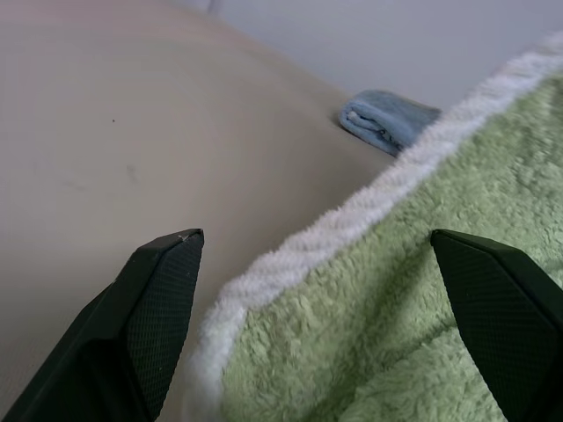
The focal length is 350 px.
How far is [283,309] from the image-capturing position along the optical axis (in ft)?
0.28

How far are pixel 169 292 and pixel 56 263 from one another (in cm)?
6.3

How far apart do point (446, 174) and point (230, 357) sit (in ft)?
0.25

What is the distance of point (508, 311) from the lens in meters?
0.07

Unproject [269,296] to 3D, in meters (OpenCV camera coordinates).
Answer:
(-0.003, 0.022, 0.086)

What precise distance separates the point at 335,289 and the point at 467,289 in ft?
0.11

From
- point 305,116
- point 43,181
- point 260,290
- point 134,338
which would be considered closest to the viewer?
point 134,338

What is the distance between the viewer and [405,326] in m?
0.10

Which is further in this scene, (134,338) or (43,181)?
(43,181)

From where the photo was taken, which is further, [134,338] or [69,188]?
[69,188]

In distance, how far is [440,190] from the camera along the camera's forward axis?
99mm

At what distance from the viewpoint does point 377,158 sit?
0.39 meters

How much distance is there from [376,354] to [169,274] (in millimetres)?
60

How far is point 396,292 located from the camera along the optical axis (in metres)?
0.10

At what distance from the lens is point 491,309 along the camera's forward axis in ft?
0.24

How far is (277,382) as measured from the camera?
8.3cm

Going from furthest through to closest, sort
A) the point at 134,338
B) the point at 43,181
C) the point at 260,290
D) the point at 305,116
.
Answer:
the point at 305,116
the point at 43,181
the point at 260,290
the point at 134,338

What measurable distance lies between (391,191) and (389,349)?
45 mm

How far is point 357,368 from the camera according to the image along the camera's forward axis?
0.09 metres

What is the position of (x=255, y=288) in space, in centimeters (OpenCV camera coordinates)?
(-0.6, 2.0, 8.9)

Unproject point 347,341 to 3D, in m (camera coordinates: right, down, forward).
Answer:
(0.018, 0.035, 0.090)

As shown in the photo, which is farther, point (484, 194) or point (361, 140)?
point (361, 140)

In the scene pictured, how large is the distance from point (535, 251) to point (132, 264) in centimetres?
11.8
